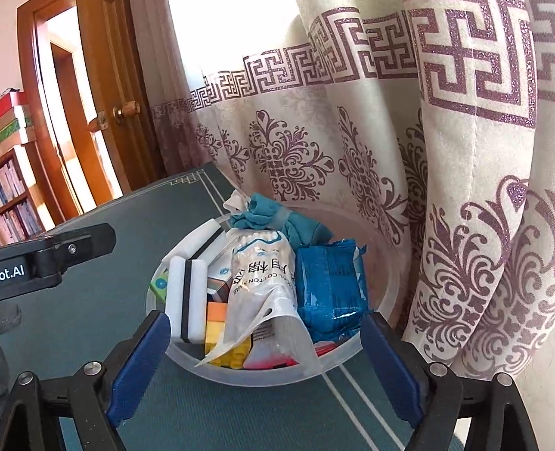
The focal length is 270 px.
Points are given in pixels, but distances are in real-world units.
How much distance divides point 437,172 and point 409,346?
0.075 m

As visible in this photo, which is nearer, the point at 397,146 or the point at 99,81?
the point at 397,146

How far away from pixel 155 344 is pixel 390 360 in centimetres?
8.7

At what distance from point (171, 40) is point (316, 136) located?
898 mm

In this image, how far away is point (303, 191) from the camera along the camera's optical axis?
1.087ft

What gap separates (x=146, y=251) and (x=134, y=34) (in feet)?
3.222

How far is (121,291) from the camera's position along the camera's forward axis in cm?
27.5

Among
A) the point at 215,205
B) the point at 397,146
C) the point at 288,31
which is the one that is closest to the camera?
the point at 397,146

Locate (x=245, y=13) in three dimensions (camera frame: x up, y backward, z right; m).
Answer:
(0.248, -0.234, -0.033)

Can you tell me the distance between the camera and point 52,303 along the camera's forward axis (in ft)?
0.871

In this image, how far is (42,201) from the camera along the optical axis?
3.396ft

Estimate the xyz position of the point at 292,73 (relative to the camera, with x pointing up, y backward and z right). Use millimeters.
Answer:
(170, -262, 18)

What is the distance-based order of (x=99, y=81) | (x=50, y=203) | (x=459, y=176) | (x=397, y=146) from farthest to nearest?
(x=50, y=203), (x=99, y=81), (x=397, y=146), (x=459, y=176)

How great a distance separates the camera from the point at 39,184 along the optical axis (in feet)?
3.378

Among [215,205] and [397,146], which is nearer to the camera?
[397,146]

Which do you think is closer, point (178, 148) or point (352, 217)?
point (352, 217)

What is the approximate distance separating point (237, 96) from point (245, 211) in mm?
229

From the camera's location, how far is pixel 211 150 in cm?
61.1

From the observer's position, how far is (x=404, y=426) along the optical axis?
0.389 feet

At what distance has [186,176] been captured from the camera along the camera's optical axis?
59.3 centimetres

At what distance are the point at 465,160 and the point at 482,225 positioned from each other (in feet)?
0.096

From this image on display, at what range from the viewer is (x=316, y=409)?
144 millimetres

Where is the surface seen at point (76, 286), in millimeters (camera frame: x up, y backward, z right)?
(-84, -294, -290)
